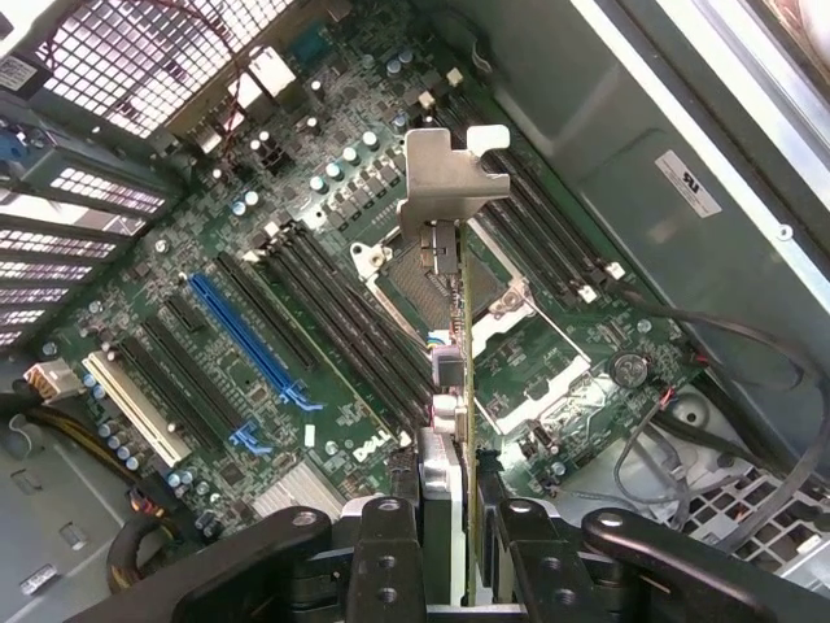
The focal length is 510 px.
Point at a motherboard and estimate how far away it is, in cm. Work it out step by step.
Position in the image: (249, 351)
Edge pixels: (163, 478), (547, 164)
Size in the image = sqrt((547 - 163)**2 + (478 - 164)**2) = 496 px
Physical size ~ 30.8 cm
Depth = focal length * physical size / size in the image = 510 * 30.8 / 496 = 31.7 cm
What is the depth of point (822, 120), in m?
0.32
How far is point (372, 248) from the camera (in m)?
0.31
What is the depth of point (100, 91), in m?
0.23
